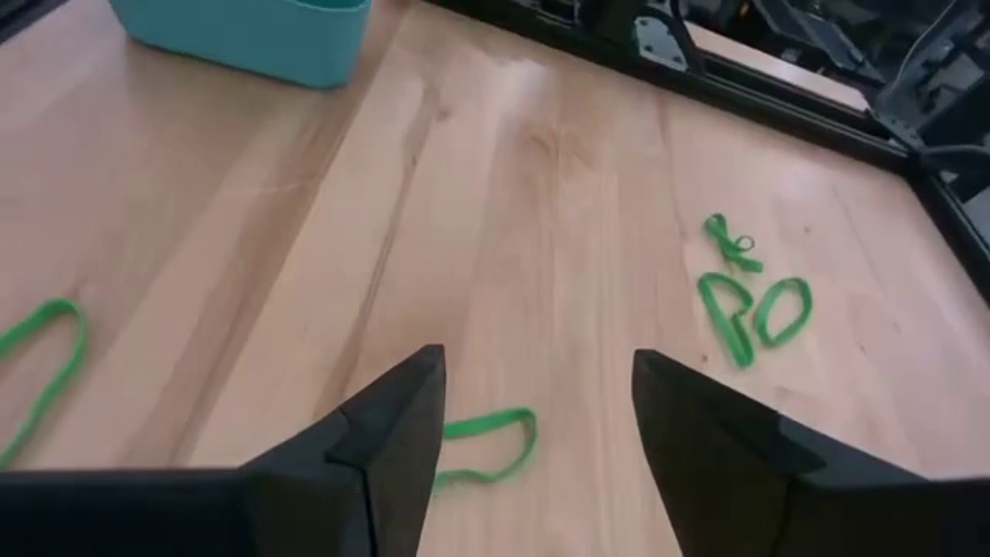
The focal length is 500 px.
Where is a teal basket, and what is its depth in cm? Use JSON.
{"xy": [290, 39], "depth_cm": 28.9}
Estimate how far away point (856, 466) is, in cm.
6.1
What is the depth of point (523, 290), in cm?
27.9
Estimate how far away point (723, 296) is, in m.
0.328
